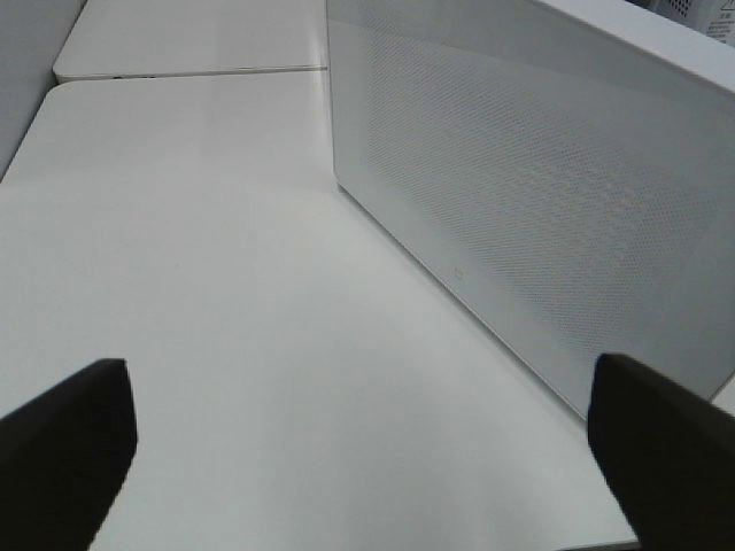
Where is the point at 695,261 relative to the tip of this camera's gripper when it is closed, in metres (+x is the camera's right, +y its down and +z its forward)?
(0.147, -0.027, 0.133)

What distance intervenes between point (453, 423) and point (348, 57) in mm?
271

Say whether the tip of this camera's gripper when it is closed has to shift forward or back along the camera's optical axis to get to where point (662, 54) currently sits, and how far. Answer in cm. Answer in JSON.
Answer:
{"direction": "forward", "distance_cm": 10.8}

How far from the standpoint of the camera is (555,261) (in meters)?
0.330

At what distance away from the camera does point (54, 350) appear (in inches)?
16.68

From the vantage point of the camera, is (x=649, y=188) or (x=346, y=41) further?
(x=346, y=41)

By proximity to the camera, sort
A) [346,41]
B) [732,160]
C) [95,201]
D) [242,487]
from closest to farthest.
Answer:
1. [732,160]
2. [242,487]
3. [346,41]
4. [95,201]

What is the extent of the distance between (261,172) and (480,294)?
259 mm

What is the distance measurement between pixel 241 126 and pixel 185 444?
0.350 metres

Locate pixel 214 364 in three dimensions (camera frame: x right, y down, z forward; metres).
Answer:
(-0.110, 0.083, 0.413)

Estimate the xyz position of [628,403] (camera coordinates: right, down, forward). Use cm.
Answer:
(4.9, 2.8, 10.6)

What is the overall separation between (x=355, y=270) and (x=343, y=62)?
164 mm

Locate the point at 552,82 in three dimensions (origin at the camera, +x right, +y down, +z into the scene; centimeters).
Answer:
(9.1, -8.2, 27.7)

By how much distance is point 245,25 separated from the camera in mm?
758

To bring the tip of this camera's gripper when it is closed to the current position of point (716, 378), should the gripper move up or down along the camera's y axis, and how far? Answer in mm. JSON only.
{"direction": "down", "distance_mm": 29}

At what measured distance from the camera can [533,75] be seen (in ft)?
0.933

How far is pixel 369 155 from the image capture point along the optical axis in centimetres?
46.1

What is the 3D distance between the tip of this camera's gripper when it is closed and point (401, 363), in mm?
294

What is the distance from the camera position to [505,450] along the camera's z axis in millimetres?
365

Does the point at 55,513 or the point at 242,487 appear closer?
the point at 55,513

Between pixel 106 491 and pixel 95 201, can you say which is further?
pixel 95 201

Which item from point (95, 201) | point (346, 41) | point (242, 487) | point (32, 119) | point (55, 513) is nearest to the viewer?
point (55, 513)

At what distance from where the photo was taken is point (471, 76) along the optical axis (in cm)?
32.2

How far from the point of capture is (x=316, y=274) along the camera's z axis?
46.8 centimetres

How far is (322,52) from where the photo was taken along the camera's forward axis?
0.707 metres

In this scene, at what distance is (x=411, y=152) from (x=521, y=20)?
5.62 inches

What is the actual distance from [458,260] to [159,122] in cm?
38.3
